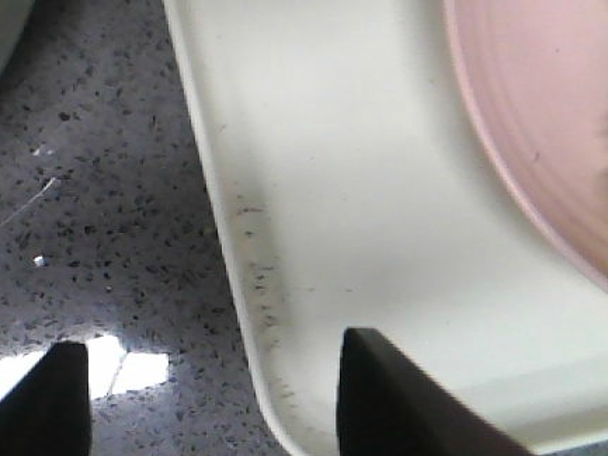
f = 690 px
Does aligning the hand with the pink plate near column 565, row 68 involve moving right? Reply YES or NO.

YES

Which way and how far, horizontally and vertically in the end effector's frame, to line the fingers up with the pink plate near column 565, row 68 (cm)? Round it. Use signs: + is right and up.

10, 3

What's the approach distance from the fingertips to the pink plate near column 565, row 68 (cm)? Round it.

10

